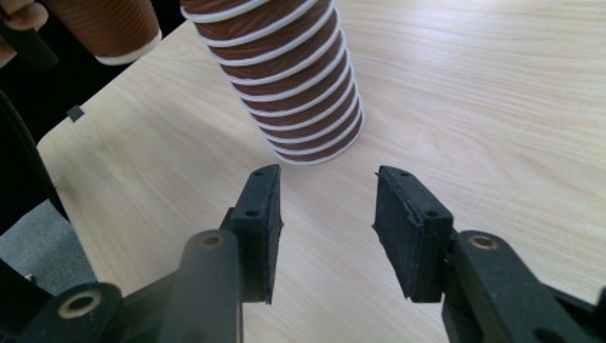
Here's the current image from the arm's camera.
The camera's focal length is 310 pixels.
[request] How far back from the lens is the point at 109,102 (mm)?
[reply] 456 millimeters
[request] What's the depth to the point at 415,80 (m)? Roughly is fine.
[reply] 0.27 meters
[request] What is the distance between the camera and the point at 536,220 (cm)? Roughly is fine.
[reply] 17 centimeters
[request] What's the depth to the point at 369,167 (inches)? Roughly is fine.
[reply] 9 inches
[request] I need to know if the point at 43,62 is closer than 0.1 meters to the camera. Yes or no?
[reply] no
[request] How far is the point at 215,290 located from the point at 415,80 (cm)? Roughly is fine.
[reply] 26 centimeters
